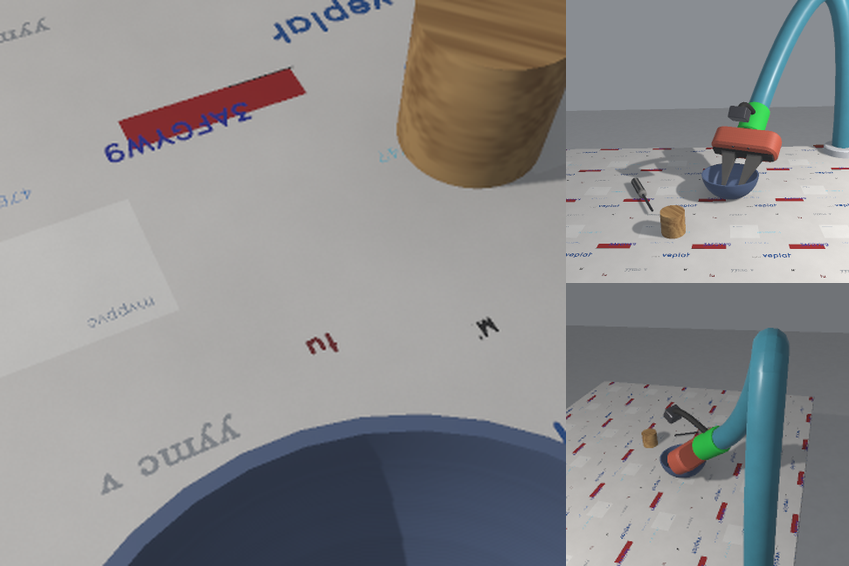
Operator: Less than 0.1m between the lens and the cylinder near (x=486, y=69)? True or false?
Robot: False
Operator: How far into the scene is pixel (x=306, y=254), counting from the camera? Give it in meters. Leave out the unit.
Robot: 0.20
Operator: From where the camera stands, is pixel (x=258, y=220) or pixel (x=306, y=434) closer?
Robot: pixel (x=306, y=434)
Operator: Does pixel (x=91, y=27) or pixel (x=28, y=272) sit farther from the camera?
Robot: pixel (x=91, y=27)
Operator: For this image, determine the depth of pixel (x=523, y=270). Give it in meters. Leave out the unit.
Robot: 0.20
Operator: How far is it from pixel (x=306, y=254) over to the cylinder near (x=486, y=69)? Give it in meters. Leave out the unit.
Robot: 0.06
